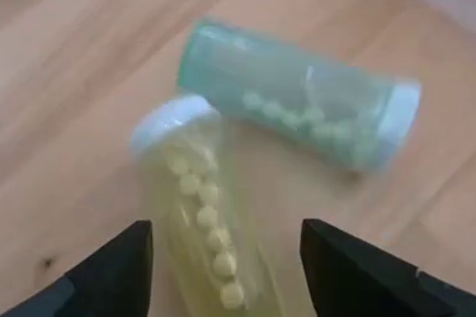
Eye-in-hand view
**Question:** The white cap at [188, 108] right of the gripper?
**Answer:** no

